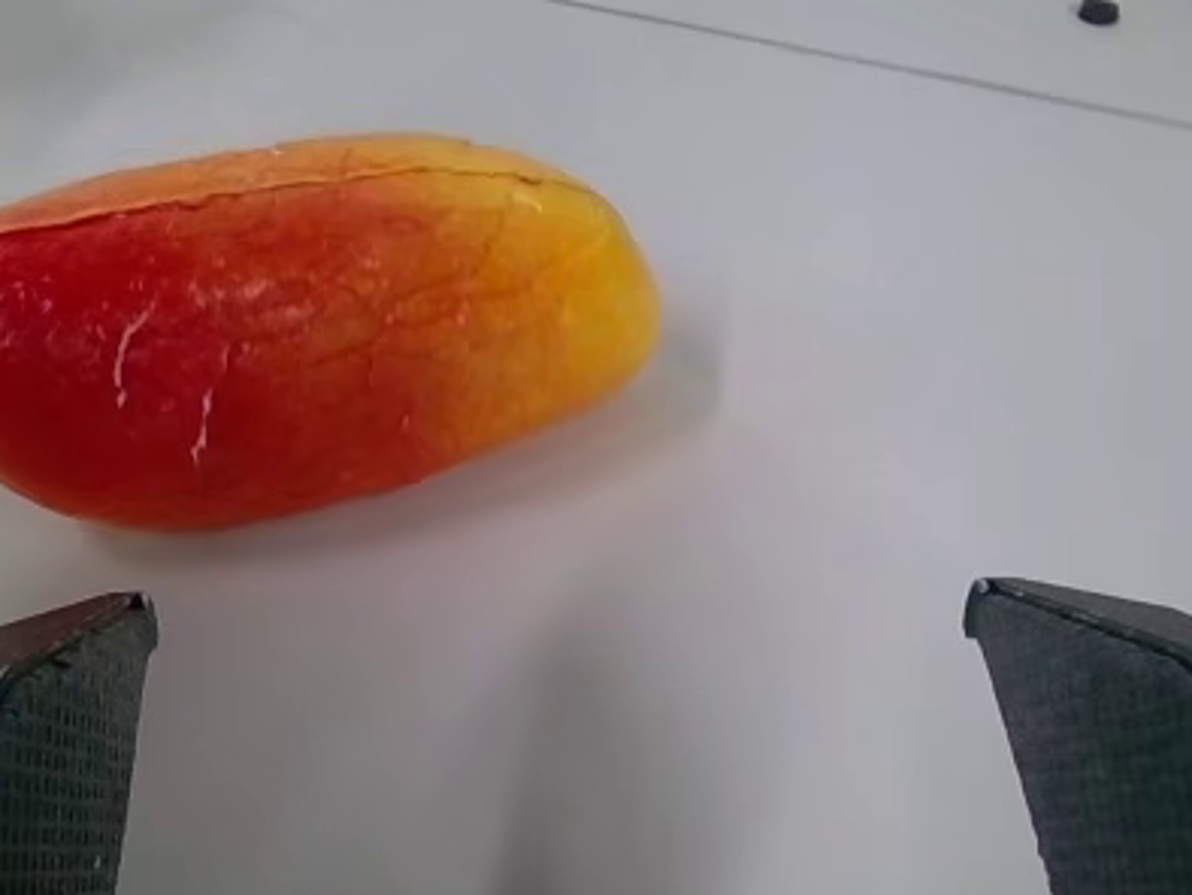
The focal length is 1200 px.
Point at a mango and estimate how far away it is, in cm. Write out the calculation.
Position in the image: (276, 331)
Edges: (250, 152), (320, 502)
Size in pixels = sqrt((320 - 250)^2 + (502 - 152)^2) = 357 px
Actual size ≈ 4.9 cm
Distance from the camera = focal length * actual size / size in pixels = 1200 * 4.9 / 357 = 16.5 cm
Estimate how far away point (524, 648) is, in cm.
16.7
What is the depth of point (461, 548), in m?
0.178
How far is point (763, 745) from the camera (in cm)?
15.9
